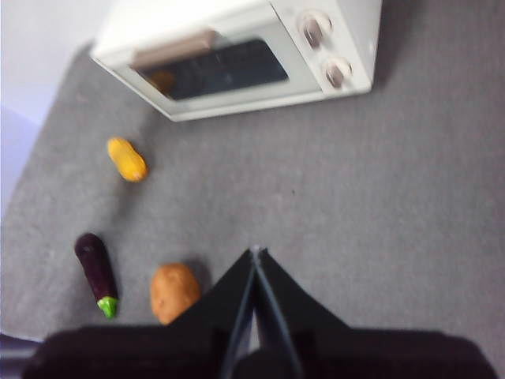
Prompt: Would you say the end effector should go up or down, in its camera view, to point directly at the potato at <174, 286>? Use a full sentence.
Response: Seen from the hand camera, aiming at the potato at <174, 286> calls for a shift down.

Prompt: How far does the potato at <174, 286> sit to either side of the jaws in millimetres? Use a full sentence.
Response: The lateral offset of the potato at <174, 286> from the gripper fingertips is 110 mm to the left.

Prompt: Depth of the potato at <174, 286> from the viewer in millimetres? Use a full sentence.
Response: Looking through the camera, the potato at <174, 286> is about 467 mm away.

